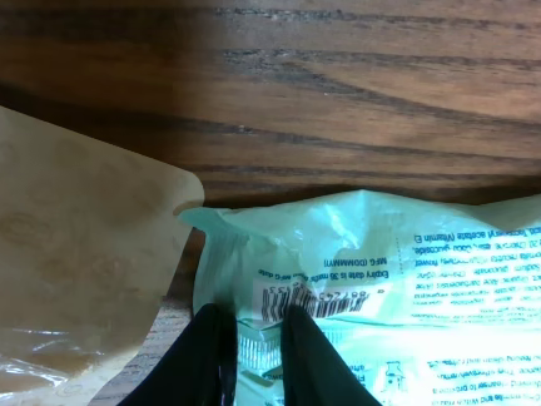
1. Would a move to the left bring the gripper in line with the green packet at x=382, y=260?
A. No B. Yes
A. No
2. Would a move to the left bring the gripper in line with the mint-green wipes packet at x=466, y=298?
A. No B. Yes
A. No
